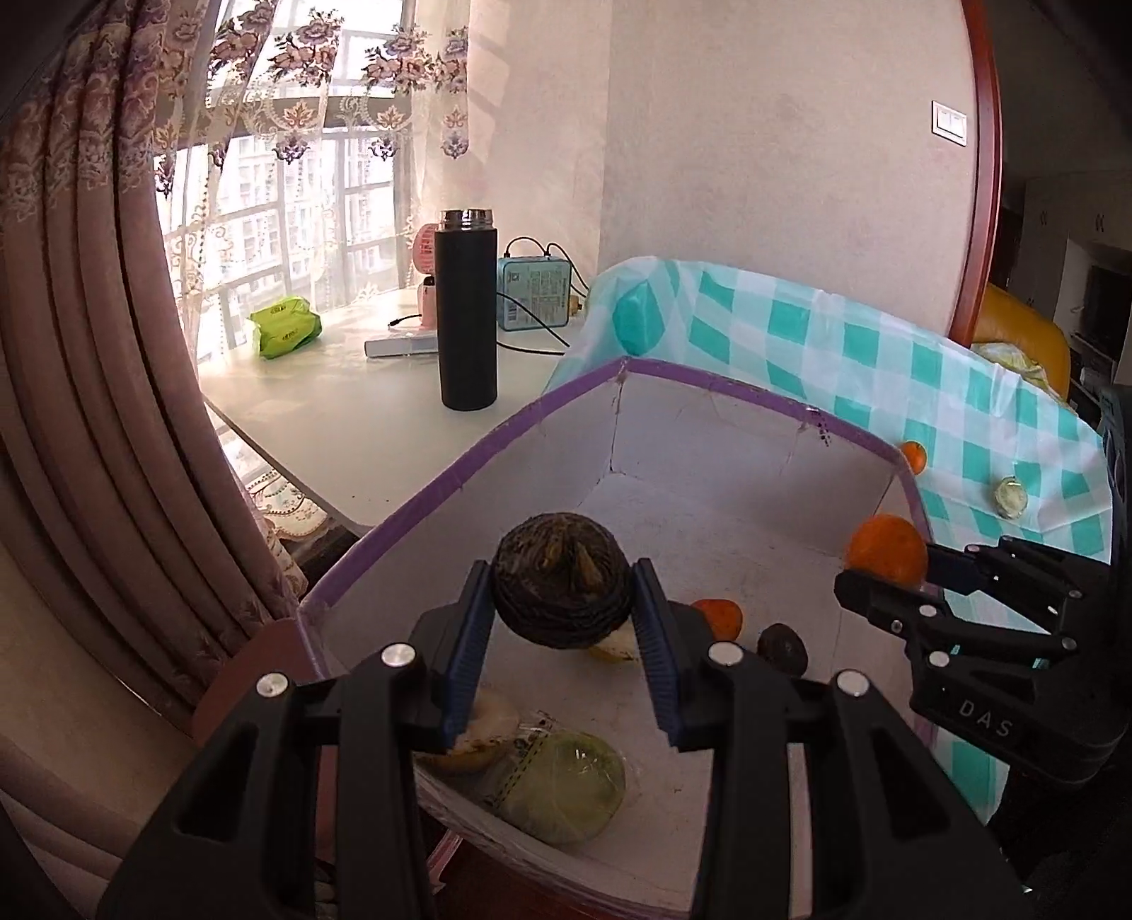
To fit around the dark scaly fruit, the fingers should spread 3.7 centimeters.
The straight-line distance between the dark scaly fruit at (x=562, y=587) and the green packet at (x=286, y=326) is 76.0 centimeters.
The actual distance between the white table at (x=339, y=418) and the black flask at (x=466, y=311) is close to 19.4 centimeters.
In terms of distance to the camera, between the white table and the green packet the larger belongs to the green packet.
